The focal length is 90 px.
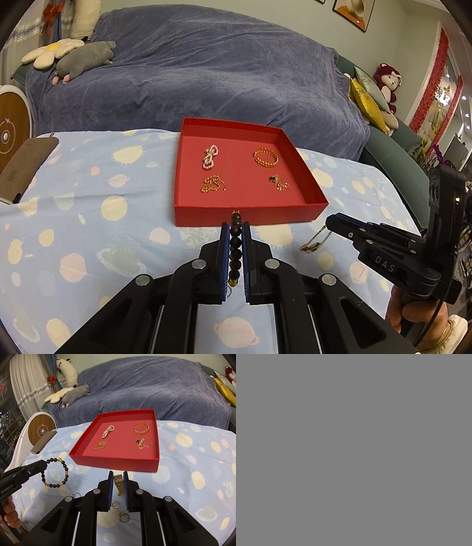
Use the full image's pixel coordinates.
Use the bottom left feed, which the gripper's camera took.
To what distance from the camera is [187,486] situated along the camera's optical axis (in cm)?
15.1

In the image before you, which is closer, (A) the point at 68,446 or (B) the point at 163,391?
(A) the point at 68,446

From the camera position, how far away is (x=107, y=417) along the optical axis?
397 mm

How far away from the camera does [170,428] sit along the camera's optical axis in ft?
0.973

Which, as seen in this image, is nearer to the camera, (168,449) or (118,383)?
(168,449)

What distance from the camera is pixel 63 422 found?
1.053 meters

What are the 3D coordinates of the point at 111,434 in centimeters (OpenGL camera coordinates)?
(-2.6, 5.6, -34.2)

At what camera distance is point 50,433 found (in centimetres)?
49.7

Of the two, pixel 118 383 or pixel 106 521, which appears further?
pixel 118 383

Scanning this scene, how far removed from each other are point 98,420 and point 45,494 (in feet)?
1.202

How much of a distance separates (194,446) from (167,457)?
111 millimetres

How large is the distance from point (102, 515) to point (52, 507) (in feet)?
0.517

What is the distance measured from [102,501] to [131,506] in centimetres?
2.5

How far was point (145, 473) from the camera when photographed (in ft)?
0.686

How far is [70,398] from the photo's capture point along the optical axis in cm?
96.7

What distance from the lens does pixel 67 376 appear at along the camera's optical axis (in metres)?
1.172

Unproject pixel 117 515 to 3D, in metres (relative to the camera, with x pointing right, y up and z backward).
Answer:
(-0.001, -0.131, -0.154)
